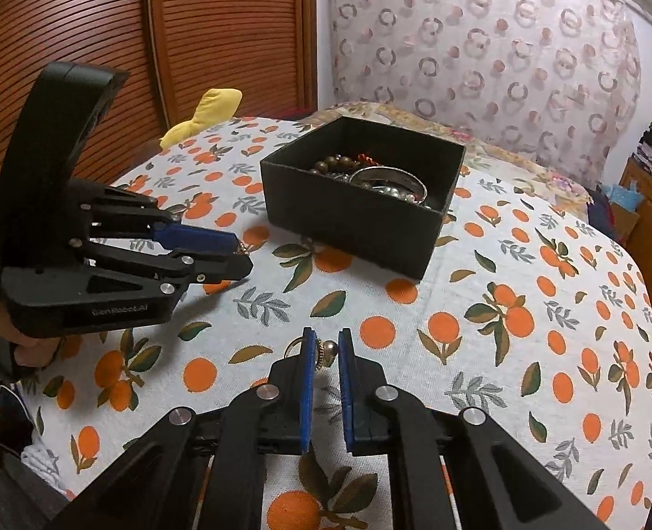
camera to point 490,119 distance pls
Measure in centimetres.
152.9 cm
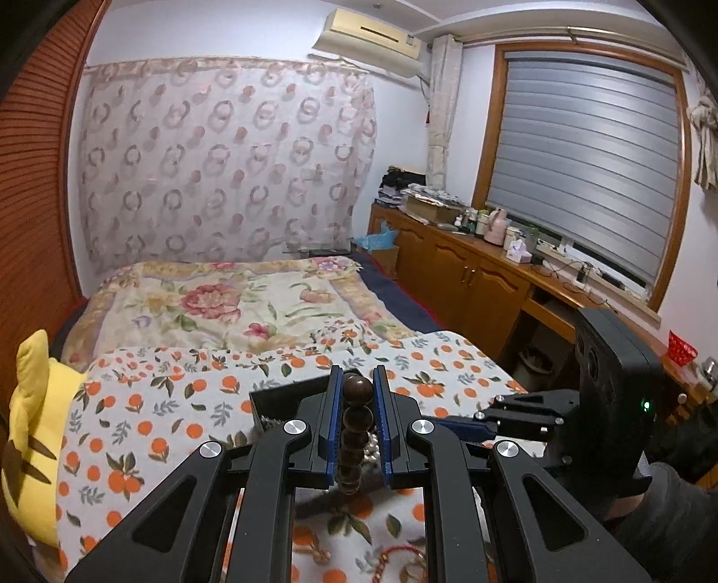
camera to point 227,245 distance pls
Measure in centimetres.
187.1 cm
